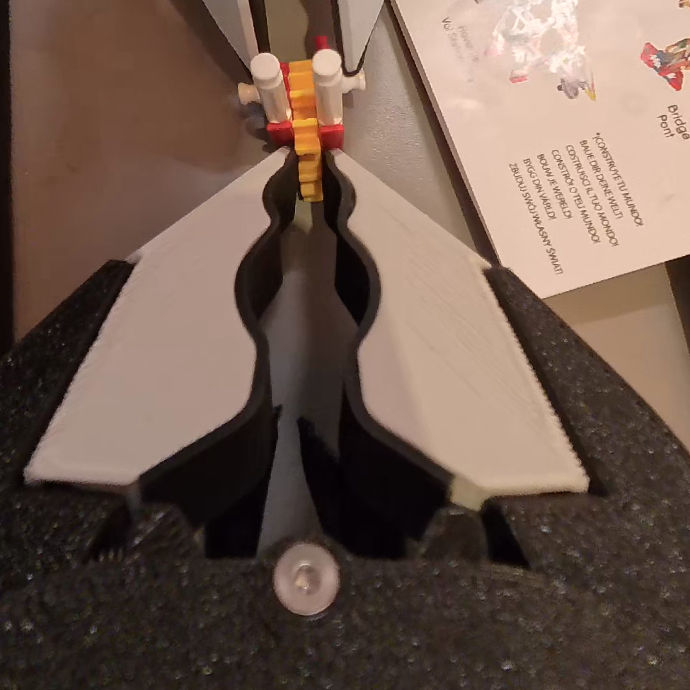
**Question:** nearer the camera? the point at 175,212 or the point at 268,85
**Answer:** the point at 268,85

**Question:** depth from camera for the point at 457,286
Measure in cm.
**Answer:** 9.3 cm

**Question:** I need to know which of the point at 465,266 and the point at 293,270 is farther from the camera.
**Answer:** the point at 293,270

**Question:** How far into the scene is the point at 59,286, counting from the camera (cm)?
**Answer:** 14.8 cm

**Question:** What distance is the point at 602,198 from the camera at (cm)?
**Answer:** 14.3 cm

